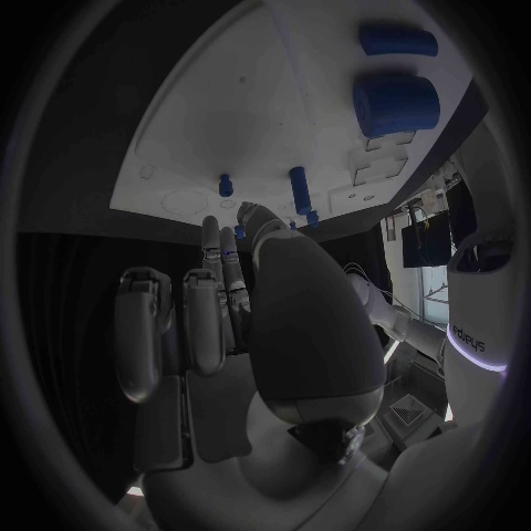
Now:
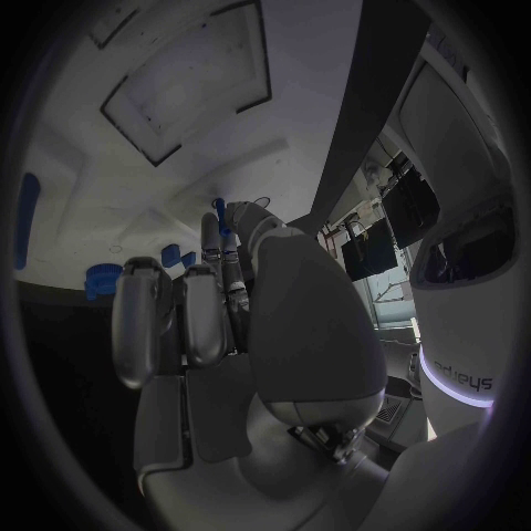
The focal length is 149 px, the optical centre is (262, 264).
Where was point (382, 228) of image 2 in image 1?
[443, 220]
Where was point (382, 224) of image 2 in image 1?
[444, 215]
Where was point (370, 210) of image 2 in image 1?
[433, 199]
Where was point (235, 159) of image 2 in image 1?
[370, 180]
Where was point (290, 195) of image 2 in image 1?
[383, 193]
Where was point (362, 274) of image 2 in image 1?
[417, 263]
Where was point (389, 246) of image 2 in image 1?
[448, 241]
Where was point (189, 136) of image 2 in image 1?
[368, 178]
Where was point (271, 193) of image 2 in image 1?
[375, 193]
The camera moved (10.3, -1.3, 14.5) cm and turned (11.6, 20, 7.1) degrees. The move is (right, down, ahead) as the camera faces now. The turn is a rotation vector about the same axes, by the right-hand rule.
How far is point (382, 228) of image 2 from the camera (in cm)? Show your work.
Match in image 1: (443, 220)
Lens distortion: too large to triangulate
Depth ≈ 107.8 cm
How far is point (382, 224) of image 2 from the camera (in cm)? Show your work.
Match in image 1: (444, 215)
Lens distortion: too large to triangulate
Depth ≈ 107.5 cm
